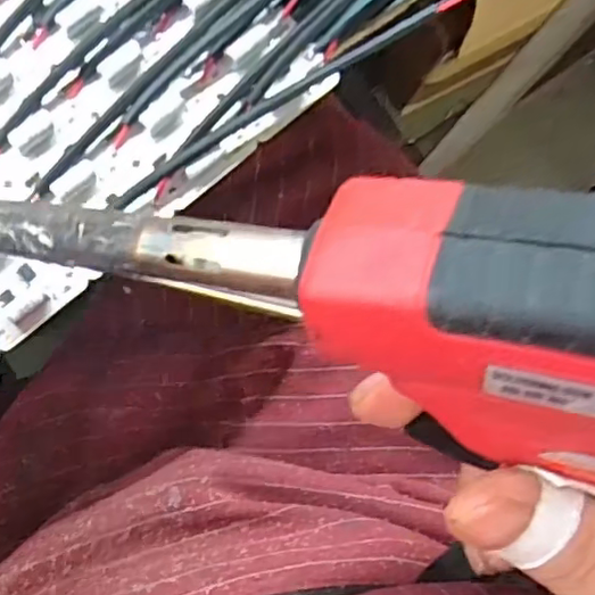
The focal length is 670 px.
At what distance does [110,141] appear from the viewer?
220mm

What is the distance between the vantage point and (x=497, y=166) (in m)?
1.094

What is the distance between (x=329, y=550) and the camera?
233mm

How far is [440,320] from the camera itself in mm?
113

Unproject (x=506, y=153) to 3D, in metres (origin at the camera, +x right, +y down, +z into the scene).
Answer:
(0.285, -0.181, 1.084)

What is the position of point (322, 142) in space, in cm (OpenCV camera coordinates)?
(0.9, -6.9, 36.0)

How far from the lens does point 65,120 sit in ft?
0.724

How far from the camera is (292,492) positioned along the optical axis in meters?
0.263

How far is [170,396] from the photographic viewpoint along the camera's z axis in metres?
0.307

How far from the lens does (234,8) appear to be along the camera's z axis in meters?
0.240

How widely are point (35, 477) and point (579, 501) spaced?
230 millimetres

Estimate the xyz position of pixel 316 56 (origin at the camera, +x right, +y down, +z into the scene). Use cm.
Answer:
(0.3, -7.3, 24.5)

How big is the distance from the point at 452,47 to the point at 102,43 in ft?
2.651

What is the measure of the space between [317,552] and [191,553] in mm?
49

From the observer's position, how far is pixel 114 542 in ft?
0.797
